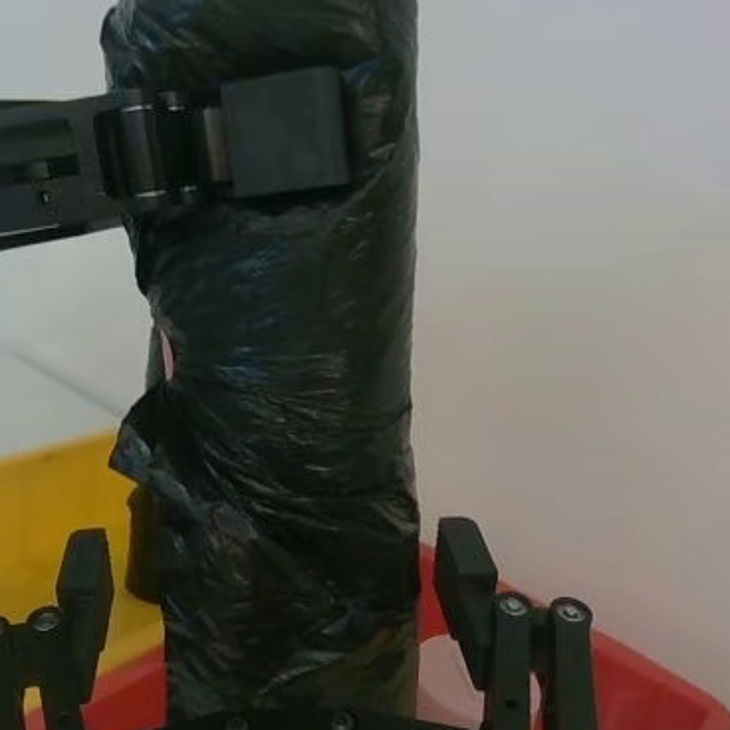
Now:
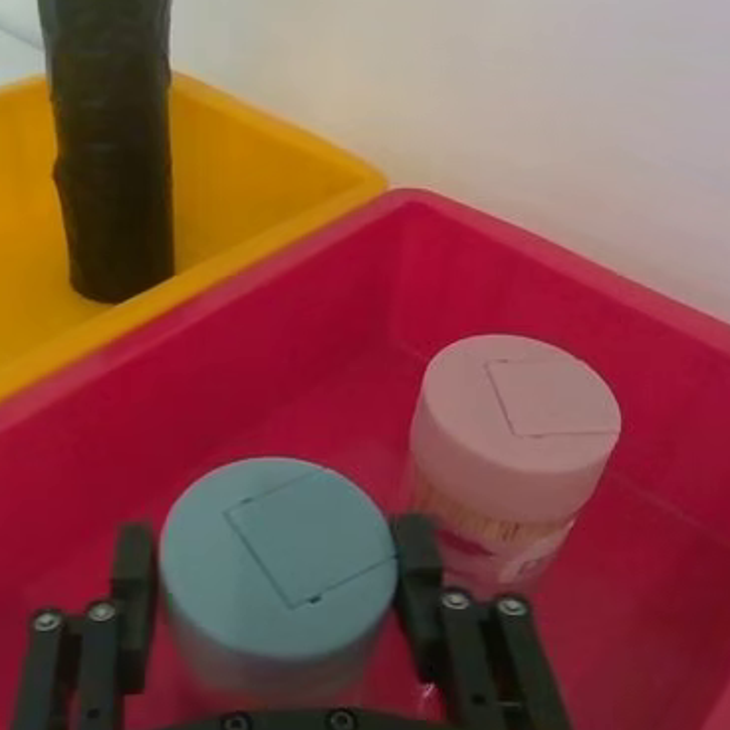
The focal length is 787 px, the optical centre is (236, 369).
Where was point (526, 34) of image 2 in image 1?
[462, 433]
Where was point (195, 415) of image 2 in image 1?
hidden
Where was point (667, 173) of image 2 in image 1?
[563, 533]
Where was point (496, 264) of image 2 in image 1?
hidden
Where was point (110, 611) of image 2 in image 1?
on the gripper
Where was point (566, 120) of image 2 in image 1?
[492, 491]
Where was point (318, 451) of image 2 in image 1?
hidden
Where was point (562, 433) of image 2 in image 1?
hidden
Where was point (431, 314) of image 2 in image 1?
hidden
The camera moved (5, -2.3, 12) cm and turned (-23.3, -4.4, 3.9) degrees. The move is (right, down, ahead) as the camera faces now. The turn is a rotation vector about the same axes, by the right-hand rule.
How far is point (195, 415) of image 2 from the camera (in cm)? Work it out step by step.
Same point in image 1: hidden, so can't triangulate
Depth by eye ≈ 26.6 cm
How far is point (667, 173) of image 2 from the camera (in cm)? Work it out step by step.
Same point in image 1: (563, 533)
Lens distortion: small
Corrected for the turn = (563, 533) rotated by (23.3, 4.4, -3.9) degrees = (638, 183)
Disparity in x = 638 - 667 = -29 px
Pixels from centre = 638 - 236 = 402 px
Depth = (focal length * move right - pixels from centre * move ahead) / disparity = (787 * 5 - 402 * 12) / (-29) = (3935 - 4824) / (-29) = -889 / (-29) = 30.7 cm
